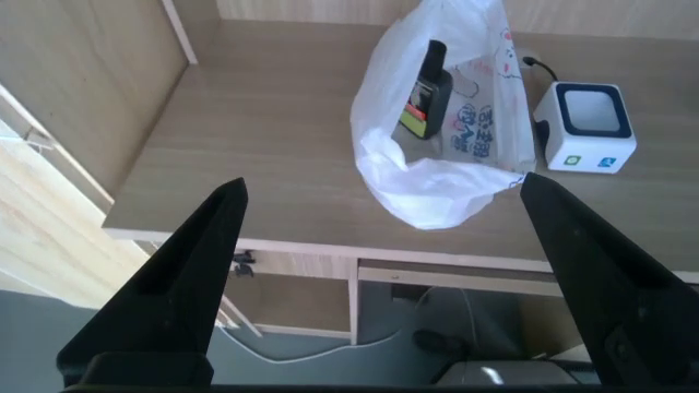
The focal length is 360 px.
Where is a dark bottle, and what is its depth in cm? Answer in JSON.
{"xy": [426, 107], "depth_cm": 48.3}
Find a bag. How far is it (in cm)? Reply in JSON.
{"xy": [435, 189], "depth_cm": 38.9}
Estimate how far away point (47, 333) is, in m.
1.145
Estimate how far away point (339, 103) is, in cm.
57.4
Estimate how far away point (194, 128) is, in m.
0.539
